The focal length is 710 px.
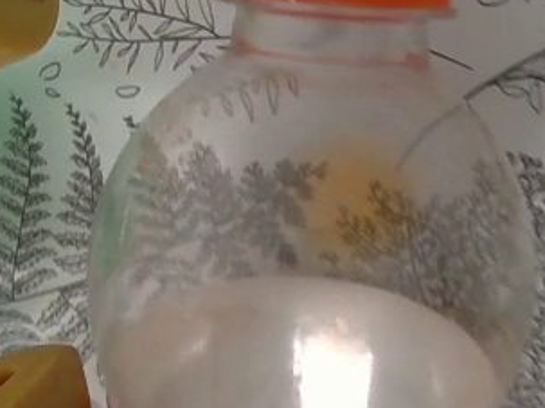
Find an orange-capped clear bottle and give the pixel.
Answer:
(322, 230)

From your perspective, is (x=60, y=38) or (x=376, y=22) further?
(x=60, y=38)

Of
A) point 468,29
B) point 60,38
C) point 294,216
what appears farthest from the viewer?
point 60,38

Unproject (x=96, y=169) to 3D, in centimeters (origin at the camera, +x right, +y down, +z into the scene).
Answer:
(-3.5, -0.7, 14.6)

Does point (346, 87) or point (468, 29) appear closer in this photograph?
point (346, 87)

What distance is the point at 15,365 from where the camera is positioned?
8.9 cm

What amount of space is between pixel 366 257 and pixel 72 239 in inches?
3.47

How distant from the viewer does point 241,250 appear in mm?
82

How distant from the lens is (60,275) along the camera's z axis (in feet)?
0.514

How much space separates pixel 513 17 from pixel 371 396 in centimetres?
6.9

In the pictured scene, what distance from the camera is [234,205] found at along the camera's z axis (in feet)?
0.272

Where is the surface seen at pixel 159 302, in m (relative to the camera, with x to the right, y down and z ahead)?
(-0.013, 0.011, 0.086)

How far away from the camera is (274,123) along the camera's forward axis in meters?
0.084

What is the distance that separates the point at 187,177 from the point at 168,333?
0.018 m

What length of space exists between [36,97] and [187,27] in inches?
1.43

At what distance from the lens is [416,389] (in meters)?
0.084

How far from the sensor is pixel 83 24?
0.449 ft

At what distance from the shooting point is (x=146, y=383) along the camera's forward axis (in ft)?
0.291
